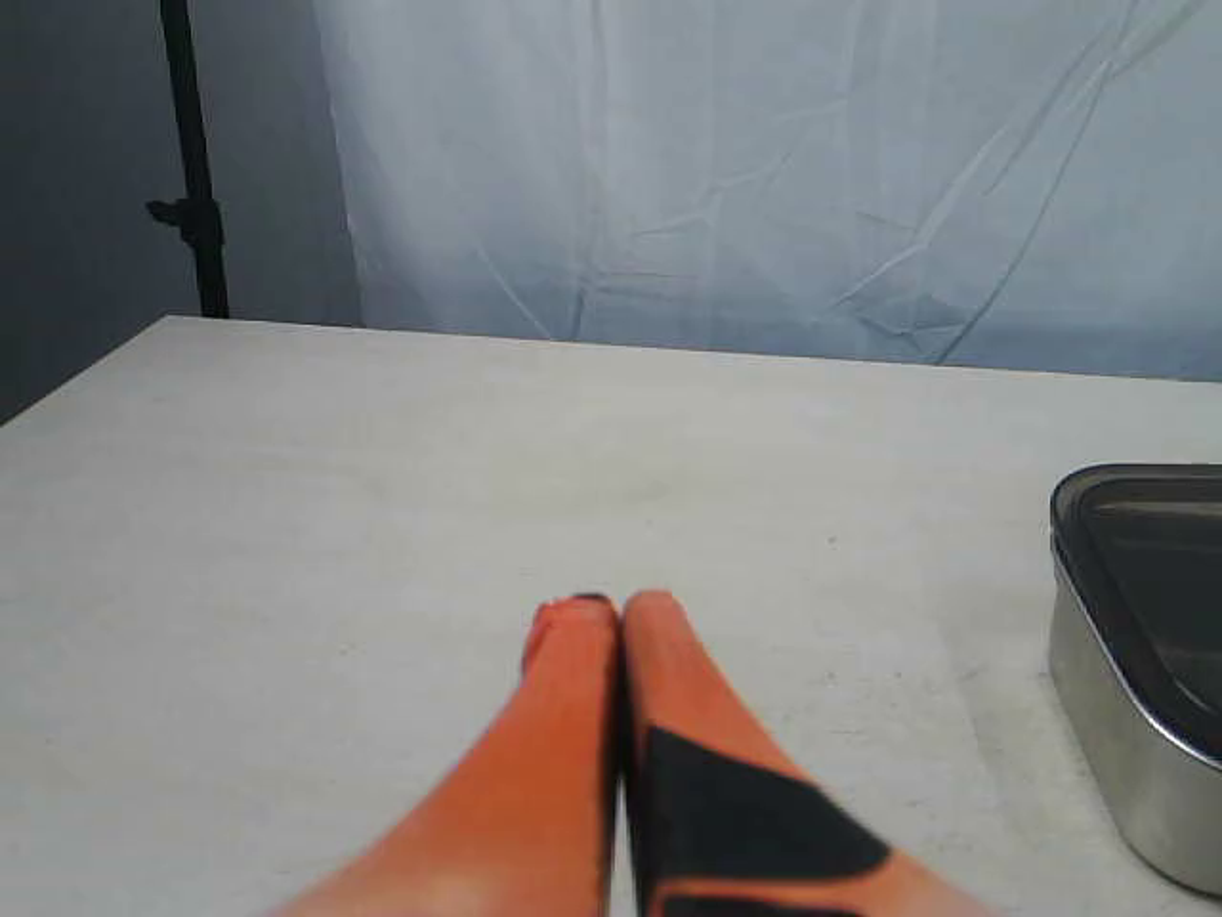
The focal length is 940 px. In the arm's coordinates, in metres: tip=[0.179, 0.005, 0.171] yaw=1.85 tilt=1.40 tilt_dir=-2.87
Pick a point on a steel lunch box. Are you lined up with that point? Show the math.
Steel lunch box: at (1125, 767)
Spot straight below the gripper: below the picture
Error right in the picture ≈ 0.184 m
Error up in the picture ≈ 0.131 m
Picture right, in the arm's axes = (cos(yaw), sin(yaw)) = (cos(1.85), sin(1.85)) = (-0.276, 0.961)
Picture up, in the arm's axes = (-sin(yaw), cos(yaw)) = (-0.961, -0.276)
Move = error right × picture right + error up × picture up = 0.184 × (-0.276, 0.961) + 0.131 × (-0.961, -0.276) = (-0.177, 0.141) m
Target = tip + move = (0.179, 0.005) + (-0.177, 0.141) = (0.002, 0.146) m
Length of the move = √((-0.177)² + 0.141²) = 0.226 m
Lined up (within 0.02 m)? 0.226 ≥ 0.02, so no
